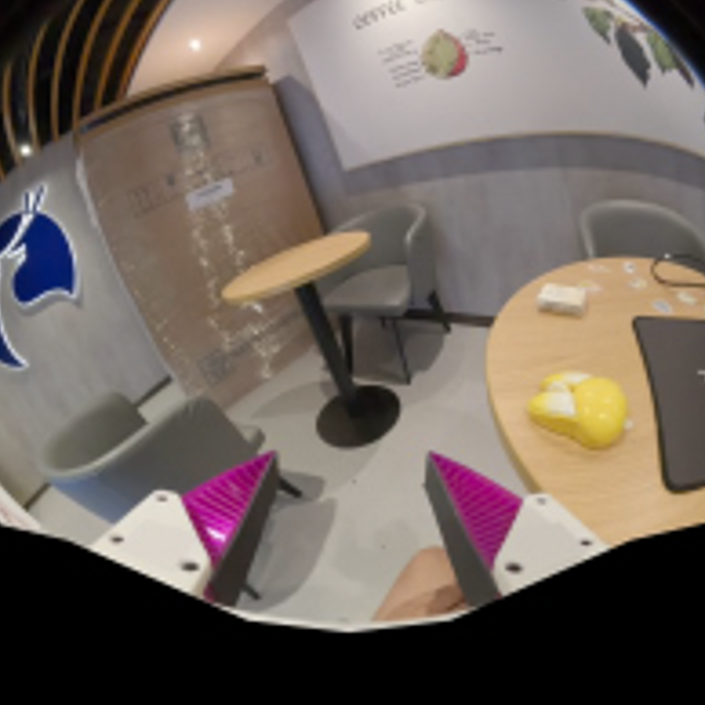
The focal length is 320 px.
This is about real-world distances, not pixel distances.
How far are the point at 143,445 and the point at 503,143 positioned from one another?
5.346 feet

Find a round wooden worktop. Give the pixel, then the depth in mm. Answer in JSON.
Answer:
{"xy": [525, 339], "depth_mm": 334}

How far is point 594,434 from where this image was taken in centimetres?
18.5

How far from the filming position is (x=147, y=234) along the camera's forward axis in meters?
1.28

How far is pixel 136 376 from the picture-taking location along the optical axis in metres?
2.28

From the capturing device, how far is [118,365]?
213.8 cm

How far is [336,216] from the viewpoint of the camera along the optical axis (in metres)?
1.94

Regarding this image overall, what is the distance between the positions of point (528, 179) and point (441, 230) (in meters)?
0.57

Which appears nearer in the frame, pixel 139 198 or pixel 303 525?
pixel 303 525

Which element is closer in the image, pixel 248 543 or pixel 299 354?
pixel 248 543

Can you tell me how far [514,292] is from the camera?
4.881 ft

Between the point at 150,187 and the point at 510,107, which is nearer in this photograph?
the point at 510,107

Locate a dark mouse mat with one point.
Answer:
(699, 412)

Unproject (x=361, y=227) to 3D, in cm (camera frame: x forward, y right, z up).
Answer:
(171.8, 5.3, 71.3)

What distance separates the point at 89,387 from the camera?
1947 millimetres

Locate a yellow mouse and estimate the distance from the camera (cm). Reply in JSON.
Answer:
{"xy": [586, 408], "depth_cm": 19.6}

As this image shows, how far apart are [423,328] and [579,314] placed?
1642 millimetres

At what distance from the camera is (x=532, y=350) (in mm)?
315

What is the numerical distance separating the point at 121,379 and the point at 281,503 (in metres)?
1.99

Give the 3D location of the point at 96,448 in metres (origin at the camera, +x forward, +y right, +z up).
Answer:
(0.745, -0.840, -0.325)

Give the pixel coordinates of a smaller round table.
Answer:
(299, 267)
